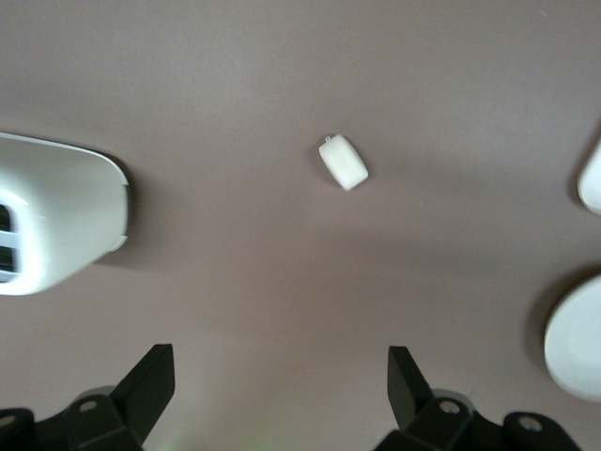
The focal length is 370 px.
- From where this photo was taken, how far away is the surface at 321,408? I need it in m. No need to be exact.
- Looks like 0.57 metres.
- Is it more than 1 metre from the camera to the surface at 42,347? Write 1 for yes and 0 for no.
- 0
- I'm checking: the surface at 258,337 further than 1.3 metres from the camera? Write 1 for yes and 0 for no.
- 0
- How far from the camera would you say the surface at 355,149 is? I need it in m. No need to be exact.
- Depth: 0.45 metres.
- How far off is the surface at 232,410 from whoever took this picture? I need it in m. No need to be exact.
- Its depth is about 0.58 metres.
